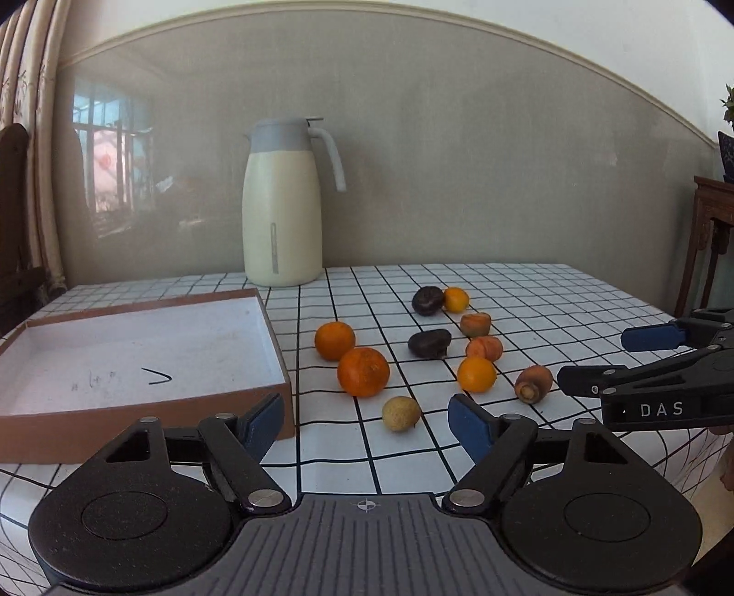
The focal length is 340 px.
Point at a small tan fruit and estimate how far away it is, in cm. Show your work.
Position in the image: (400, 414)
Endpoints: (383, 422), (418, 404)
Span in the image = sqrt((418 - 383)**2 + (422 - 404)**2) = 39 px
True span ~ 2.8 cm
Depth = focal length * true span / span in the image = 340 * 2.8 / 39 = 24.4 cm
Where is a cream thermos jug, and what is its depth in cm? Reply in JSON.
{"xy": [283, 220], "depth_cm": 50.0}
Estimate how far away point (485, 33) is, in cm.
53.3
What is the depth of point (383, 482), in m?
0.193
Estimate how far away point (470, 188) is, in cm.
66.9
